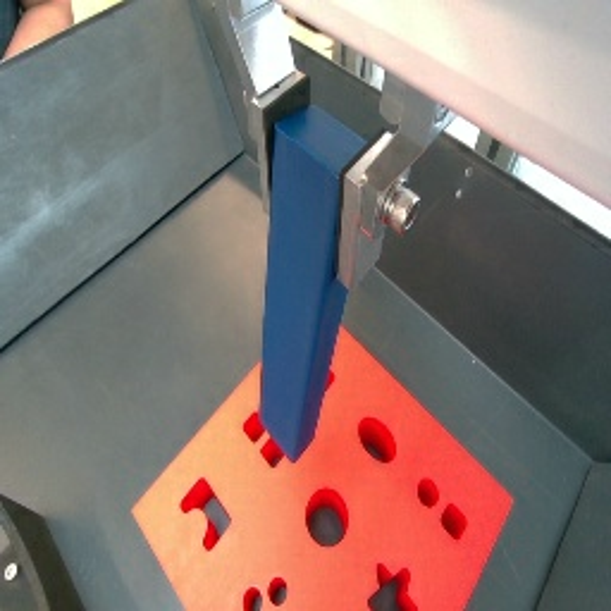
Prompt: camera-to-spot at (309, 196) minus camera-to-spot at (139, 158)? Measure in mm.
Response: -385 mm.

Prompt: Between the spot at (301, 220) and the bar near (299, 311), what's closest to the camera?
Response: The spot at (301, 220).

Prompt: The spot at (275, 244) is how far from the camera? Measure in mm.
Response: 148 mm.

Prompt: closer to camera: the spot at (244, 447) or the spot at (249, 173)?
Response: The spot at (244, 447).

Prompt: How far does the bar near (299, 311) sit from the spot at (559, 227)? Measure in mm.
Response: 294 mm.

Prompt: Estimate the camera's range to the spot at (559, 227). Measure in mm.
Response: 327 mm.

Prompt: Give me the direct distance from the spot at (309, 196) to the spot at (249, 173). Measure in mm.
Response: 466 mm.

